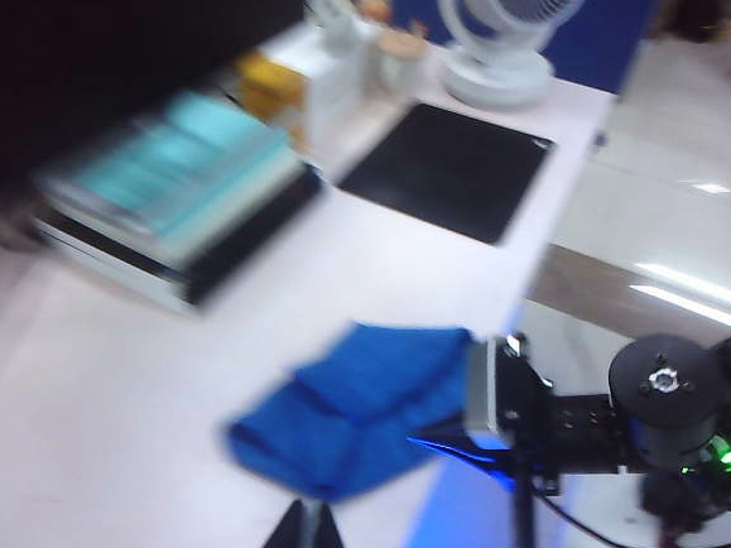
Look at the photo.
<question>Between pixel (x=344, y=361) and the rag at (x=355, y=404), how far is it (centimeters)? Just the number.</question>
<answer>4.9</answer>
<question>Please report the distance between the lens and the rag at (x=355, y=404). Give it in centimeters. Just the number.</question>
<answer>55.8</answer>
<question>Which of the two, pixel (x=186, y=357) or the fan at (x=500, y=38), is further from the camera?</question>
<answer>fan at (x=500, y=38)</answer>
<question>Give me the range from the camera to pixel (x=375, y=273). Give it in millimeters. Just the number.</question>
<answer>734</answer>
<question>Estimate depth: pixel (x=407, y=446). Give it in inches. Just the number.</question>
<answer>21.8</answer>
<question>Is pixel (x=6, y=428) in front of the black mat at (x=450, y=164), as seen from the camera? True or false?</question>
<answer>True</answer>
